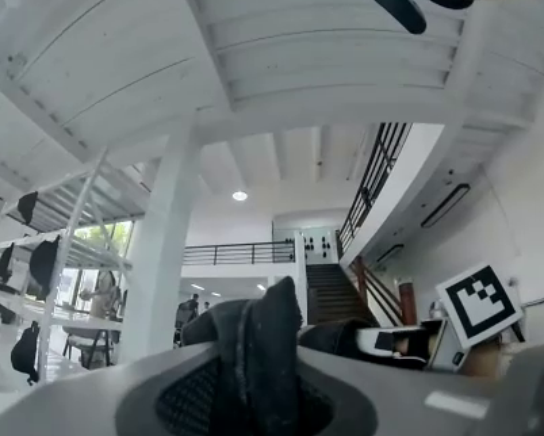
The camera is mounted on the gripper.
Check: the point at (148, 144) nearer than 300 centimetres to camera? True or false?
true
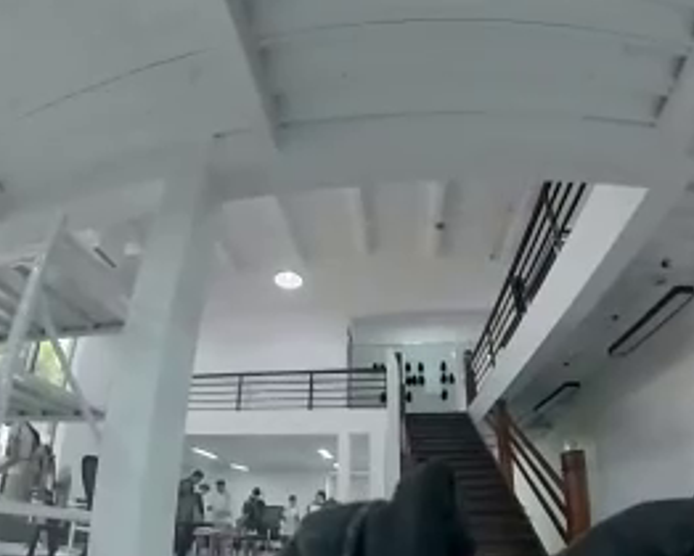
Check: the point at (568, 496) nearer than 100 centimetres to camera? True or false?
false
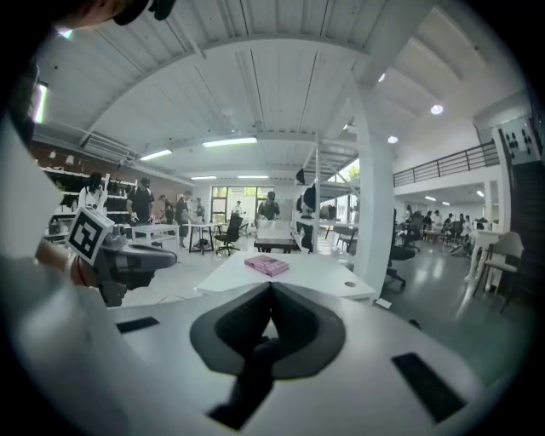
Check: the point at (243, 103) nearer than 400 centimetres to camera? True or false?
true
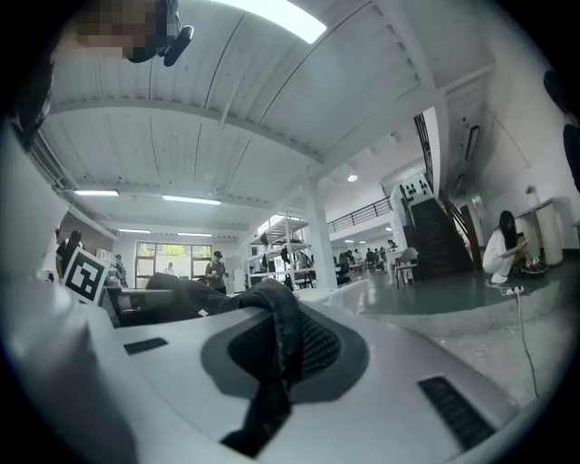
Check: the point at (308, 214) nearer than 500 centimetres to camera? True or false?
true
